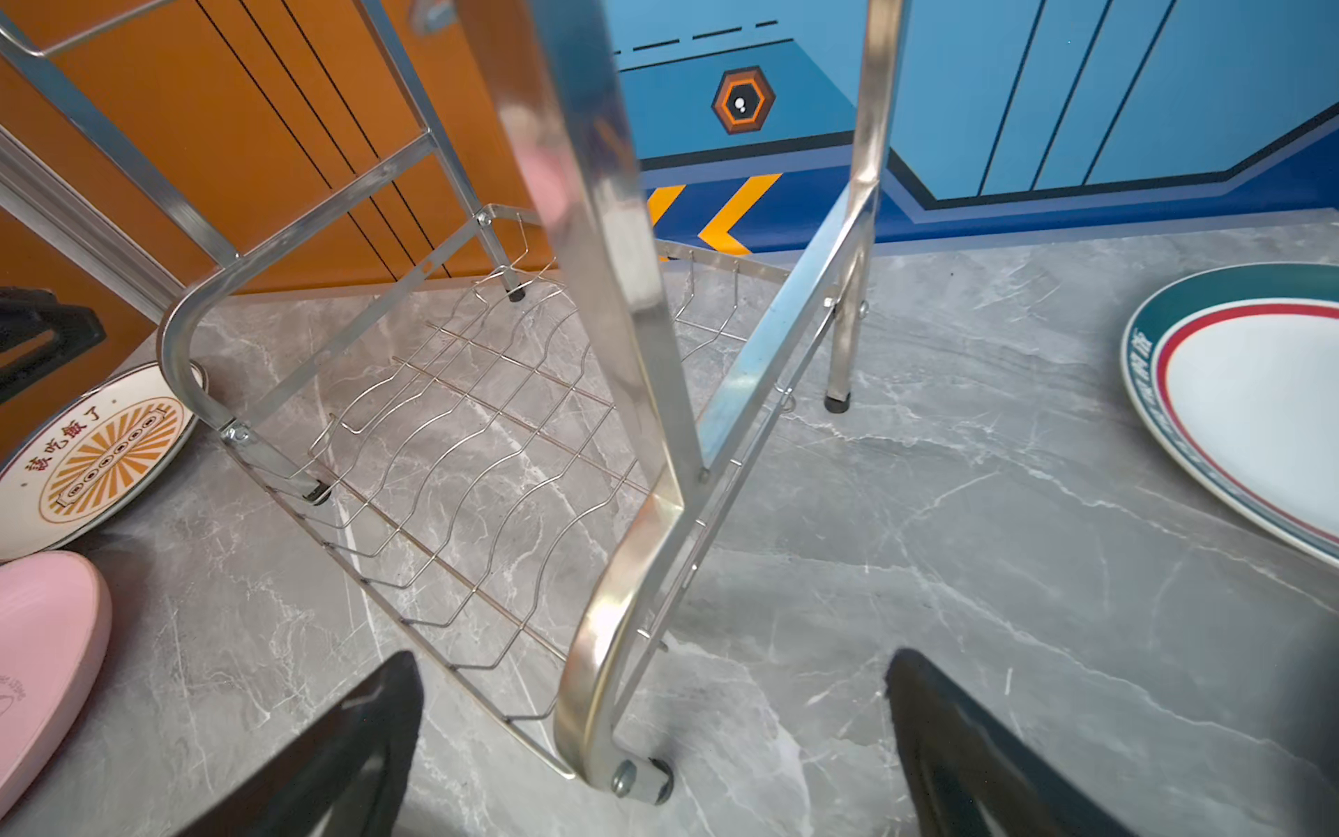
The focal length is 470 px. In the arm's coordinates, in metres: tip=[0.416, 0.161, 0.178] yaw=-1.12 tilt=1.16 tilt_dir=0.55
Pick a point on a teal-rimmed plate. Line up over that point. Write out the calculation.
Teal-rimmed plate: at (1211, 405)
Spot straight below the gripper: (723, 751)
Gap right in the image ≈ 0.288 m
Gap up in the image ≈ 0.142 m
Image right, in the arm's axes = (cos(yaw), sin(yaw)) = (cos(-1.12), sin(-1.12)) = (0.436, -0.900)
Image up, in the arm's axes = (-sin(yaw), cos(yaw)) = (0.900, 0.436)
Move = gap right × image right + gap up × image up = 0.288 × (0.436, -0.900) + 0.142 × (0.900, 0.436) = (0.253, -0.197) m
Goal = tip + move = (0.416, 0.161) + (0.253, -0.197) = (0.669, -0.036) m
Distance to move = √(0.253² + (-0.197)²) = 0.321 m
Lined up before the move (within 0.02 m)? 0.321 ≥ 0.02, so no
